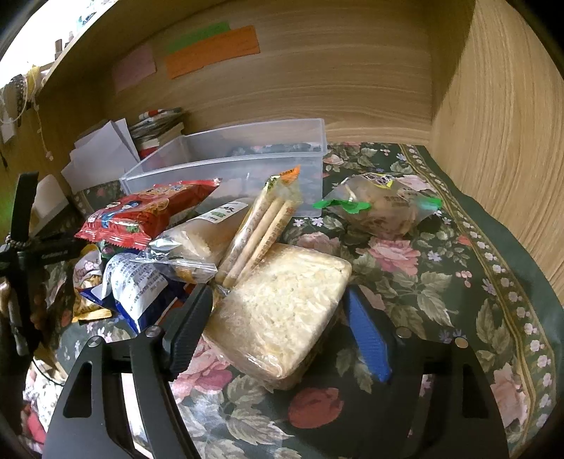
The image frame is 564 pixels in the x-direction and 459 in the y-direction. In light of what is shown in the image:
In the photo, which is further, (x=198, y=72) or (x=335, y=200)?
(x=198, y=72)

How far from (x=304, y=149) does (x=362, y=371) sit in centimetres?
35.1

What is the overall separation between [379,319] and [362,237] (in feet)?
0.411

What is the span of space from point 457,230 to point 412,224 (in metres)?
0.074

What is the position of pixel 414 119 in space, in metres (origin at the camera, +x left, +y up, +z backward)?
(-0.256, 0.213, -0.303)

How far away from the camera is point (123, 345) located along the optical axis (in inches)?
2.34

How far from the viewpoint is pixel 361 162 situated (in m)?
0.310

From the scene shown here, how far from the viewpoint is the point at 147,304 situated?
0.343ft

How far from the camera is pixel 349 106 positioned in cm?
32.7

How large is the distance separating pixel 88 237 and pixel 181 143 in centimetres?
27.0

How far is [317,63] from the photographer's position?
0.940ft

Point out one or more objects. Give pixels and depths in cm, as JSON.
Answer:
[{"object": "rice cake block", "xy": [282, 311], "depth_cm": 9.9}]

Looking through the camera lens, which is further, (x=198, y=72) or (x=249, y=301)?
(x=198, y=72)

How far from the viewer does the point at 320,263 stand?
0.118m

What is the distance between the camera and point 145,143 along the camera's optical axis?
1.148 ft

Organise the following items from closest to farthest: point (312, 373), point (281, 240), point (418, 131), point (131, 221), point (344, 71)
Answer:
point (312, 373), point (131, 221), point (281, 240), point (344, 71), point (418, 131)

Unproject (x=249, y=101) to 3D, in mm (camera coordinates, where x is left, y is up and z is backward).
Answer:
(51, 254, -360)

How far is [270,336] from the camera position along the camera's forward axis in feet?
0.293
